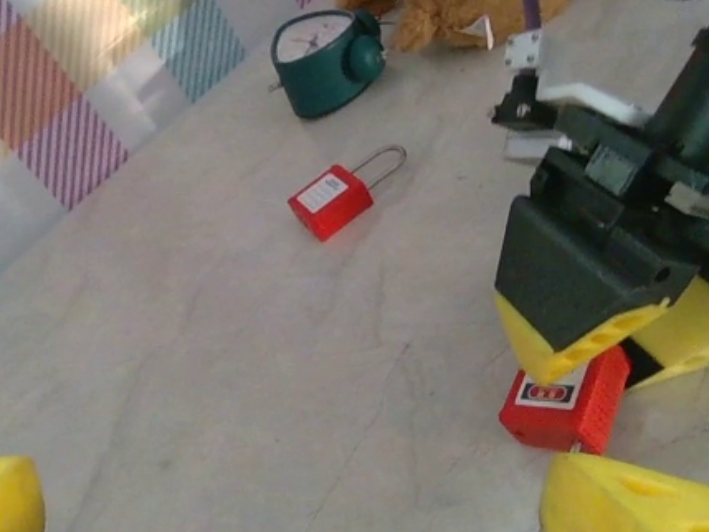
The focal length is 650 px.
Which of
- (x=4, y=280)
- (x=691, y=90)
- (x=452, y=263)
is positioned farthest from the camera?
(x=4, y=280)

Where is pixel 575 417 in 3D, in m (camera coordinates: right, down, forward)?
(0.085, 0.059, 0.263)

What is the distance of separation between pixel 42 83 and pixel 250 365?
1.256 feet

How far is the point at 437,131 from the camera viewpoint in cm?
46.9

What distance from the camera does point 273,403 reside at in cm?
36.1

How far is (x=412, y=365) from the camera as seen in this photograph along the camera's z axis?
1.123 ft

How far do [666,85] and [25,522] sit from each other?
42.4 cm

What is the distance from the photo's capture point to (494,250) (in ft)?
1.225

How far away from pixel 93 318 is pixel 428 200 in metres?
0.269

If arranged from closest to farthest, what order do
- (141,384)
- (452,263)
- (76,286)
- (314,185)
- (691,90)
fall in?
(691,90), (452,263), (141,384), (314,185), (76,286)

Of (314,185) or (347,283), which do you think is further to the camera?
(314,185)

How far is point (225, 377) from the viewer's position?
0.388 meters

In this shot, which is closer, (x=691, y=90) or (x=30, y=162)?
(x=691, y=90)

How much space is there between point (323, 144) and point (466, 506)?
316mm

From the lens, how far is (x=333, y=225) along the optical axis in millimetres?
434

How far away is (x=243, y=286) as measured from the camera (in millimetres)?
439

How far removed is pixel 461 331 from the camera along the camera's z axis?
345 mm

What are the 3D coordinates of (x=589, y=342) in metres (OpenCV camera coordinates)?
(0.079, 0.026, 0.229)

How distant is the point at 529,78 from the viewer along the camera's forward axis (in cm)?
28.4

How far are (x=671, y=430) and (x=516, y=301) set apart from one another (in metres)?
0.089

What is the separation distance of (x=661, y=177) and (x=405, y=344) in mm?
171

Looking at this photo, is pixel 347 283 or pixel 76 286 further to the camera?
pixel 76 286

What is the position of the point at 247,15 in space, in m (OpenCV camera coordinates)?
(-0.118, -0.276, 0.698)
